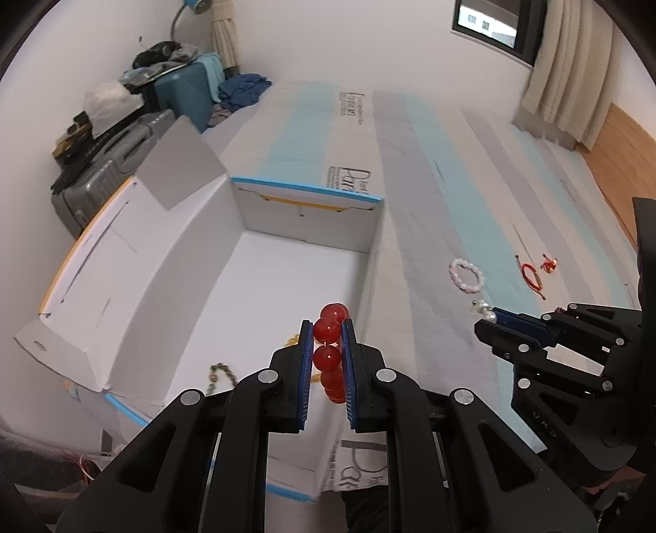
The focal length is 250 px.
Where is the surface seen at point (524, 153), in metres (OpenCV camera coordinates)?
(0.889, -0.523, 0.780)

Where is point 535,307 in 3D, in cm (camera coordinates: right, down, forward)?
(40.8, 7.4, 36.2)

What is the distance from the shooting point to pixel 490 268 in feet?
1.362

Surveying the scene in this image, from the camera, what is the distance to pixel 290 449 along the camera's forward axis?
0.800ft

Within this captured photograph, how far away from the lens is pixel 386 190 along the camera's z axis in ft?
1.766

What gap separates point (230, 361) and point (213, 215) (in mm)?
203

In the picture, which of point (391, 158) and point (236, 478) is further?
point (391, 158)

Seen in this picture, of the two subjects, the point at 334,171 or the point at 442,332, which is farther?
the point at 334,171

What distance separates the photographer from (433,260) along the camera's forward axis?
16.45 inches

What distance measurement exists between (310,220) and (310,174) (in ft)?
0.798

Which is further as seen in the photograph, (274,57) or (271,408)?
(274,57)

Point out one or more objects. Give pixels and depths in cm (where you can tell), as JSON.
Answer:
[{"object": "red bead bracelet", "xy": [330, 353]}, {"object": "open white box", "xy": [197, 263], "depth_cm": 31.6}]

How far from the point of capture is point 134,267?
37.3 centimetres

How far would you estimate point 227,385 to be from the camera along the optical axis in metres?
0.284

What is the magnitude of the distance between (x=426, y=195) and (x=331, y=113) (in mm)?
514

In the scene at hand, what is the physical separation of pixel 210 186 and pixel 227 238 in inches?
3.46

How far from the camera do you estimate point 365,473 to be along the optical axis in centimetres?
23.2

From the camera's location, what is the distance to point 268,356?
31.1 centimetres
